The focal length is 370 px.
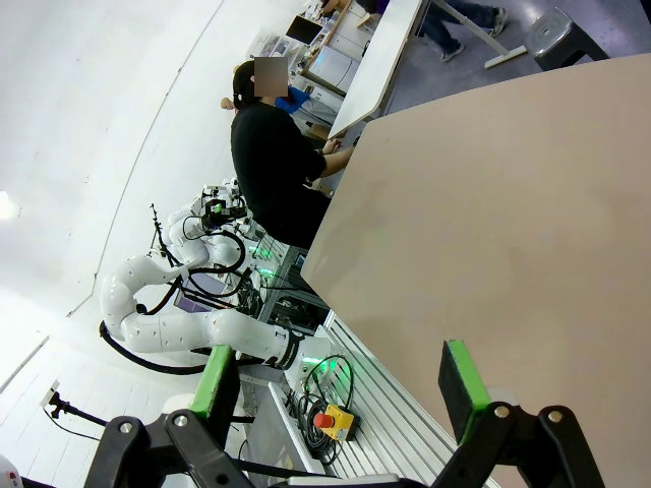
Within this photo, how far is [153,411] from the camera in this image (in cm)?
297.9

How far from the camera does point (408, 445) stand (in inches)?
26.65

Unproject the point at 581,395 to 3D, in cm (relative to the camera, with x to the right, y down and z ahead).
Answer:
(26.8, 15.4, 30.4)

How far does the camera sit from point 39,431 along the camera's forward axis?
74.26 inches

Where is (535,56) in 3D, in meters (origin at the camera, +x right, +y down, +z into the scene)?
(0.831, -0.775, 1.172)

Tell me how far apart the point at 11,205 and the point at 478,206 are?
18.695ft

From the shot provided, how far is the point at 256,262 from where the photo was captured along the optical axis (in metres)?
2.345

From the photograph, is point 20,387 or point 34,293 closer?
point 20,387

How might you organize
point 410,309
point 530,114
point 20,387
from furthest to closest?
point 20,387
point 410,309
point 530,114

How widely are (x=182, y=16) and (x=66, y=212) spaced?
3209mm

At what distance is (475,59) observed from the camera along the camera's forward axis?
7.827 feet

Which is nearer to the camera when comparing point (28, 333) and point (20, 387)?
point (20, 387)

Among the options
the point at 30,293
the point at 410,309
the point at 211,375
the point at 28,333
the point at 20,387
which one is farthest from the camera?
the point at 30,293

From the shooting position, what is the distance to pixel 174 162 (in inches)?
189.33

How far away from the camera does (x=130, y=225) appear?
472.2 cm

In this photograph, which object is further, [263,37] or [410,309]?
[263,37]

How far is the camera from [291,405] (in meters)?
1.183

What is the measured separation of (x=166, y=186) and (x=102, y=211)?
1001 mm

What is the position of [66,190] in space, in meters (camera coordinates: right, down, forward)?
(-3.597, -0.819, 4.162)

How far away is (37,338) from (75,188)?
2.203m

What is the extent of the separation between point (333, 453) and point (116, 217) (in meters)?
4.886

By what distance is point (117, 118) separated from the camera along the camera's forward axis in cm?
425.9

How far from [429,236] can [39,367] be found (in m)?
3.631
